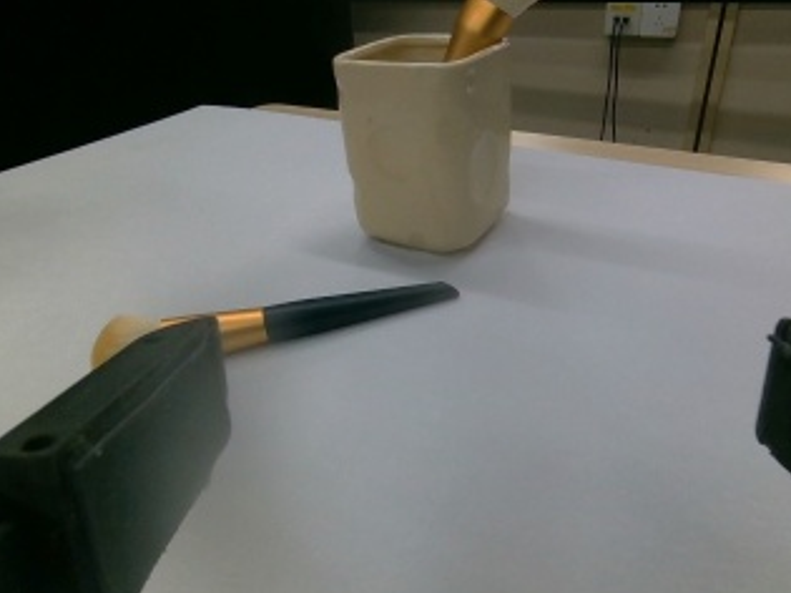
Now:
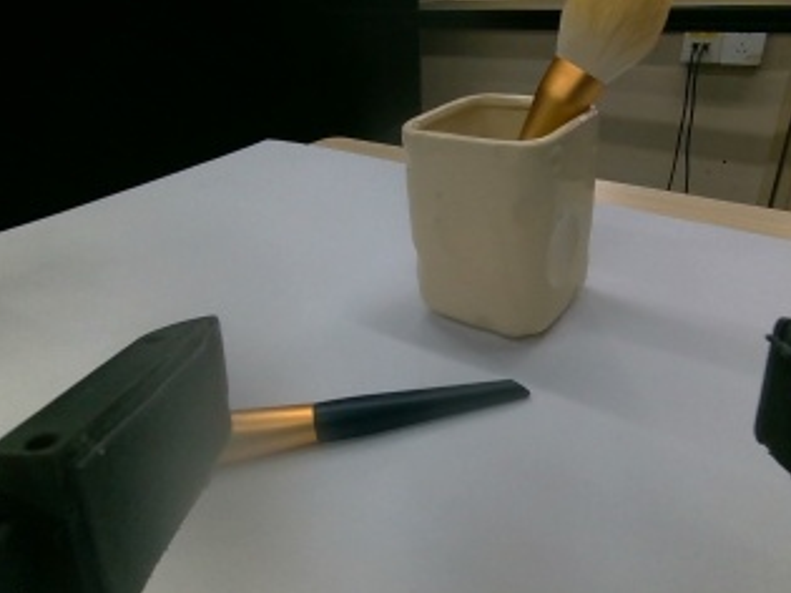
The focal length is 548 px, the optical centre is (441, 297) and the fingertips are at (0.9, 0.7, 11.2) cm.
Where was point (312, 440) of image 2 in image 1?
[263, 339]
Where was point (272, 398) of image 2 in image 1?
[223, 307]
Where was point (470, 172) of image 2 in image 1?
[396, 94]
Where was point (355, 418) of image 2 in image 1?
[301, 319]
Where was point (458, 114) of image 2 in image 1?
[386, 50]
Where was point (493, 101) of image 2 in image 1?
[416, 41]
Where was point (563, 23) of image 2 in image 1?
out of view
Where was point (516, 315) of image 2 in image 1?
[444, 231]
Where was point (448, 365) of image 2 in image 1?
[385, 277]
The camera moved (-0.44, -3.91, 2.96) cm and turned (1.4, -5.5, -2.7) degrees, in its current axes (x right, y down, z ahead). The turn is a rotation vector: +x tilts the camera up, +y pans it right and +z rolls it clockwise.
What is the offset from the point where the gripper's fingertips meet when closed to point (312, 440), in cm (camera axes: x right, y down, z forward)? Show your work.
Same point in image 1: (263, 339)
Lens distortion: small
With the camera's turn undone = (263, 339) rotated by (-1.4, 5.5, 2.7) degrees = (317, 344)
Parallax in y = 344 - 440 = -96 px
Pixels from centre = 344 - 297 = 47 px
Depth = (focal length × move down - pixels from centre × move ahead) / parallax = (548 × (-3.91) - 47 × 2.96) / (-96) = (-2142.68 - 139.12) / (-96) = -2281.8 / (-96) = 23.8 cm
Right of the camera = (x - centre x) × depth / focal length = (312 - 441) × 23.8 / 548 = -5.6 cm
Down from the camera = (y - centre y) × depth / focal length = (440 - 297) × 23.8 / 548 = 6.2 cm
Offset = (right, down, depth) - fingertips = (-5.6, 6.2, 23.8) - (0.9, 0.7, 11.2) = (-6.5, 5.5, 12.6) cm
Between the fingers? no
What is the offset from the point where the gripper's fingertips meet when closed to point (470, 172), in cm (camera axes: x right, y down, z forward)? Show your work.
Same point in image 1: (396, 94)
Lens distortion: small
With the camera's turn undone = (396, 94) rotated by (-1.4, 5.5, 2.7) degrees = (458, 109)
Parallax in y = 109 - 172 = -63 px
Pixels from centre = 109 - 297 = -188 px
Depth = (focal length × move down - pixels from centre × move ahead) / parallax = (548 × (-3.91) - (-188) × 2.96) / (-63) = (-2142.68 - (-556.48)) / (-63) = -1586.2 / (-63) = 25.2 cm
Right of the camera = (x - centre x) × depth / focal length = (470 - 441) × 25.2 / 548 = 1.3 cm
Down from the camera = (y - centre y) × depth / focal length = (172 - 297) × 25.2 / 548 = -5.7 cm
Offset = (right, down, depth) - fingertips = (1.3, -5.7, 25.2) - (0.9, 0.7, 11.2) = (0.4, -6.4, 14.0) cm
Between the fingers? no
